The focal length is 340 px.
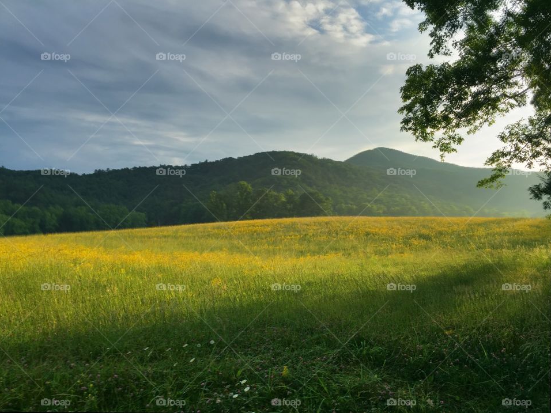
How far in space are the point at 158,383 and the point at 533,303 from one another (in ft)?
26.3

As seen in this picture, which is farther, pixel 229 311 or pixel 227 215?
pixel 227 215

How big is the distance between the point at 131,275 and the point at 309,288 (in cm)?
615

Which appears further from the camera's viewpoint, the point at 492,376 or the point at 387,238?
the point at 387,238

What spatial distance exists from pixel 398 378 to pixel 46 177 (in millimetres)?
80133

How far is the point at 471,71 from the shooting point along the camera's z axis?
11732mm

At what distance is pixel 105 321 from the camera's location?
24.9 feet

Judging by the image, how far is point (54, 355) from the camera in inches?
241

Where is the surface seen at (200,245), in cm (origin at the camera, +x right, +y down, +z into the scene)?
(-531, 273, 2410)

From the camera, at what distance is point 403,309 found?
8.32 metres

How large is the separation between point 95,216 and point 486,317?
2860 inches

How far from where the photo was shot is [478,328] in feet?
23.5

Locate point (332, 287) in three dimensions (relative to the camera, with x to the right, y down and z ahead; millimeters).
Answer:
(1741, 2497, 10487)

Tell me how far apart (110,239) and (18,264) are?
15767 mm

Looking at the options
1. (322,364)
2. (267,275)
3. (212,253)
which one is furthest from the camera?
(212,253)

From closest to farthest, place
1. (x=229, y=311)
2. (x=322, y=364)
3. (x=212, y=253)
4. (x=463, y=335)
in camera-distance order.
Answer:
1. (x=322, y=364)
2. (x=463, y=335)
3. (x=229, y=311)
4. (x=212, y=253)

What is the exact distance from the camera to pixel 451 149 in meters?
13.5

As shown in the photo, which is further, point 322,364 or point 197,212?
point 197,212

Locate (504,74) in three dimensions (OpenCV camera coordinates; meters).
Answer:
(7.87, -4.55, 11.76)

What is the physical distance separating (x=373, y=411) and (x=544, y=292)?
6076mm

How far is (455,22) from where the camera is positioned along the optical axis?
1249 centimetres

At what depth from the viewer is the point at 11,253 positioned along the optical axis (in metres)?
15.7

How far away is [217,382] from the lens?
5420 mm
